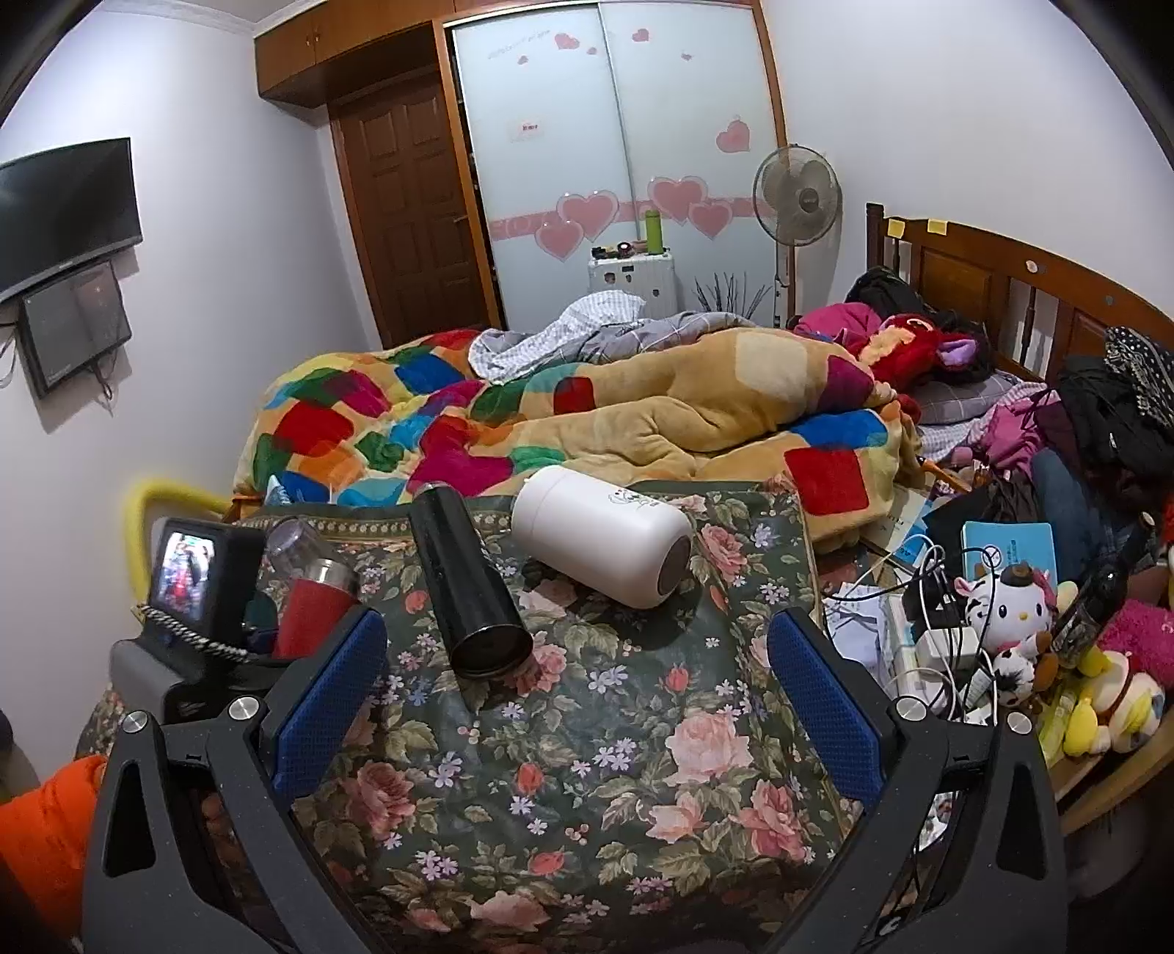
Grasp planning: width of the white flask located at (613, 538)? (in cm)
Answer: ~7.8 centimeters.
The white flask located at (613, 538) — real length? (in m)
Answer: ~0.143 meters.
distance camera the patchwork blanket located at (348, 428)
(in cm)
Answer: ~81.5 centimeters.
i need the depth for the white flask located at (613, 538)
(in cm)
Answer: ~31.3 centimeters.
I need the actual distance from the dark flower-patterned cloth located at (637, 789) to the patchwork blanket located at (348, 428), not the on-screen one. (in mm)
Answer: ~813 millimeters.
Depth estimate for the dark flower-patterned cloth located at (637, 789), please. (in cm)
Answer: ~23.4 centimeters.
